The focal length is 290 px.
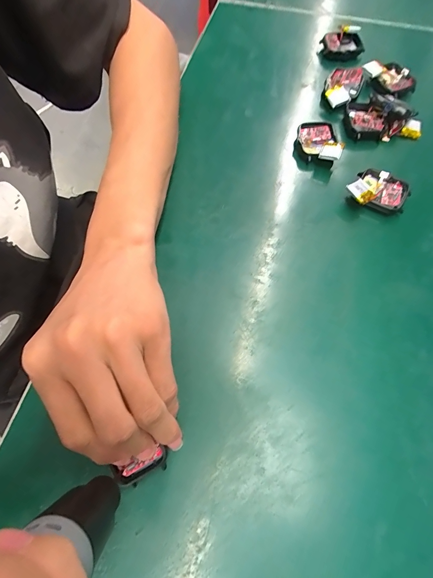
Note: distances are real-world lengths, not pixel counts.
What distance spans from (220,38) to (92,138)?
1.021 m

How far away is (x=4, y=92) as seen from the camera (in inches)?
8.62

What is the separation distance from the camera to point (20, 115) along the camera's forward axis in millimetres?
236

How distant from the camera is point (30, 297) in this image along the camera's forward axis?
0.285 m

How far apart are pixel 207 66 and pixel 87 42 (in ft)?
0.480

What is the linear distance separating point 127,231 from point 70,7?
18.8 cm

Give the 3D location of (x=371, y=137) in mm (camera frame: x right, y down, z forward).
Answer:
(156, -152, 291)

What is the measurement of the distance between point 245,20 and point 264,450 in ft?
1.647

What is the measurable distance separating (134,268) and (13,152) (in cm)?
15.6

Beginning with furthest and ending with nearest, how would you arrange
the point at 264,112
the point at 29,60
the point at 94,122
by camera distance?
1. the point at 94,122
2. the point at 264,112
3. the point at 29,60

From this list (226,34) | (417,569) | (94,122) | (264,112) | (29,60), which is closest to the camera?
(417,569)

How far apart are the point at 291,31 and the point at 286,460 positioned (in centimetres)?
48.6

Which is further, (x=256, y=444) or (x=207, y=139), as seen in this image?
(x=207, y=139)

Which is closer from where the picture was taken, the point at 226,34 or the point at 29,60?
the point at 29,60

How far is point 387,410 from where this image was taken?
0.671 feet

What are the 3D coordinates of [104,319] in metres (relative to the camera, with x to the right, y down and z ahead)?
(-0.060, 0.016, 0.154)

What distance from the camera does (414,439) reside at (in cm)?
19.7

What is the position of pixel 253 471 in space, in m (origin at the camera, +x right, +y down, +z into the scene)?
(0.024, 0.121, 0.192)

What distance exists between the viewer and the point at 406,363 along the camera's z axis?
0.216m

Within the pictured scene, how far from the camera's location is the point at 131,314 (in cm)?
16.2

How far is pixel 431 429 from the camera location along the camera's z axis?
0.653 feet

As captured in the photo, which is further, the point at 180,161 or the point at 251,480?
the point at 180,161

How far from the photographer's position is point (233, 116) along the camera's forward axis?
12.52 inches
